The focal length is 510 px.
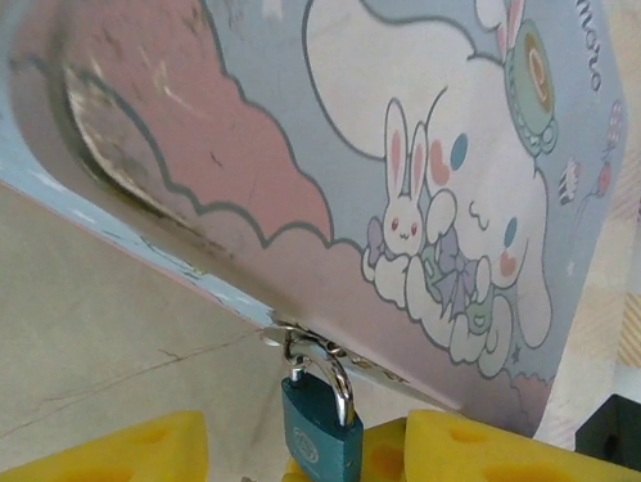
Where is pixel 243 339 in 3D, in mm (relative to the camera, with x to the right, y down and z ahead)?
(-25, 33, 165)

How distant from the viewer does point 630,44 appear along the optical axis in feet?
1.520

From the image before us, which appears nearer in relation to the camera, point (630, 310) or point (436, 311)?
point (436, 311)

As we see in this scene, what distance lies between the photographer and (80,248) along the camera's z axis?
0.123 meters

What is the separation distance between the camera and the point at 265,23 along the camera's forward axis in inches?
2.55

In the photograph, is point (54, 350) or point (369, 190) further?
point (54, 350)

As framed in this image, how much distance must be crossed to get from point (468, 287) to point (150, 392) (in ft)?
0.302

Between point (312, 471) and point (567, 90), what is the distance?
0.403 ft

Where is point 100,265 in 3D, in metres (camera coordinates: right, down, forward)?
(-0.056, 0.006, 0.127)

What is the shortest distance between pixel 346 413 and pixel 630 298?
2.058ft

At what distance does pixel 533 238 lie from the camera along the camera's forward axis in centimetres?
13.9

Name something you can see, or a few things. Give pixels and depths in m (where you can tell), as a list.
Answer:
- box (284,103): 0.069 m
- small metal hasp (290,346)

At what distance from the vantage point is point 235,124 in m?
0.063

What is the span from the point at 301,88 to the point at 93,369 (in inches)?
3.84

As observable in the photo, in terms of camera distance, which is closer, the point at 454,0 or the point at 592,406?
the point at 454,0

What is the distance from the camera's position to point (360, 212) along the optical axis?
0.273 ft

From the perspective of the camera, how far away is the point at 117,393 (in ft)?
0.440

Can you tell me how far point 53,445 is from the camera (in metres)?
0.123
